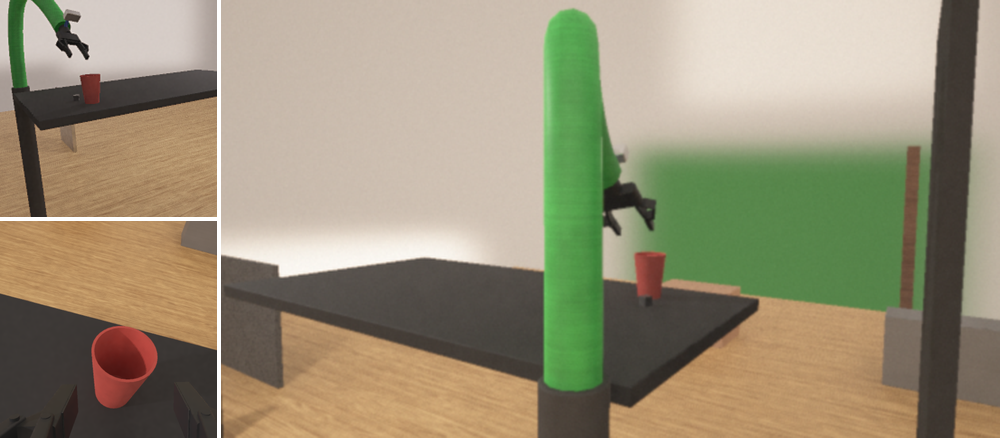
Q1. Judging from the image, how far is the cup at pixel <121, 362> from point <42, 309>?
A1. Looks like 0.6 feet.

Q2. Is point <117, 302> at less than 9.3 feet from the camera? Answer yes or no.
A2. yes

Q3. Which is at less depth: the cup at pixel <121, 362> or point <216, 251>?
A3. The cup at pixel <121, 362>.

